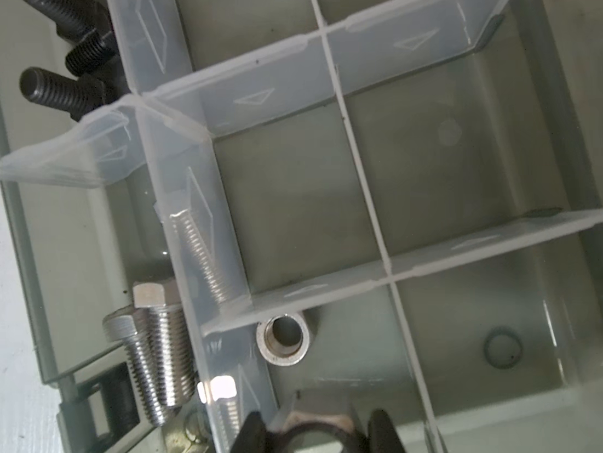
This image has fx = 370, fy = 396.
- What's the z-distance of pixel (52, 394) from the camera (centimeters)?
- 19.3 centimeters
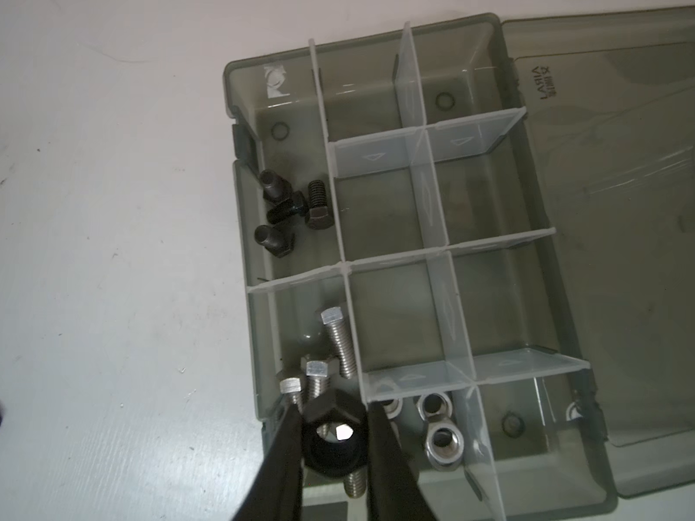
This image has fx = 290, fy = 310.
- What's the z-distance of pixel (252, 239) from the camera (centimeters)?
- 19.9 centimeters
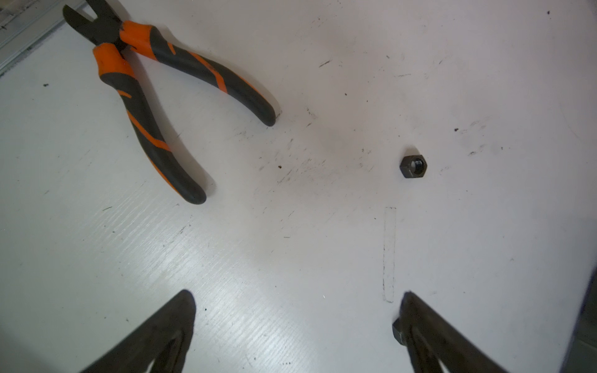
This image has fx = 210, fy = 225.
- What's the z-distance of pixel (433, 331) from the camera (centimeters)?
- 7.2 centimeters
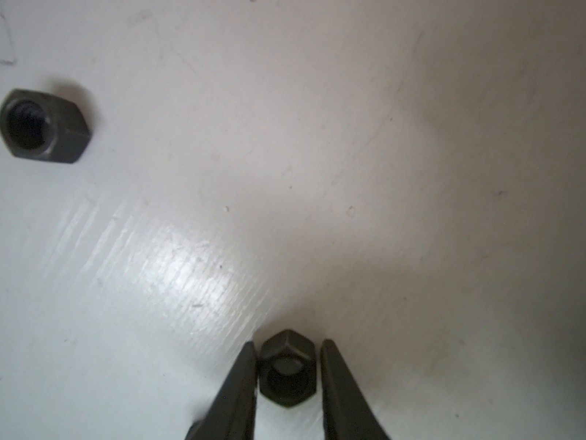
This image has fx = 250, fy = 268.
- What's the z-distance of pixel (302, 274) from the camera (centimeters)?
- 9.4 centimeters
